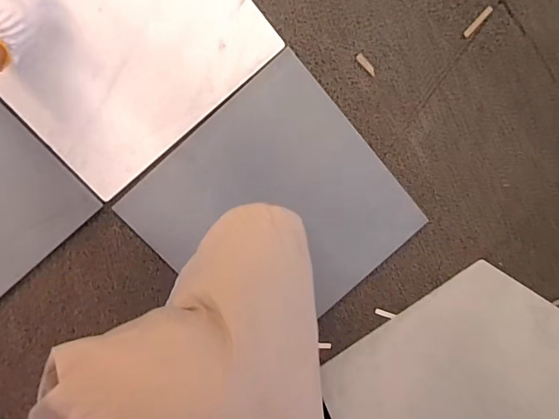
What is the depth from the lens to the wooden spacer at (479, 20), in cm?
56.6
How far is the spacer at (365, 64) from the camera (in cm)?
55.9
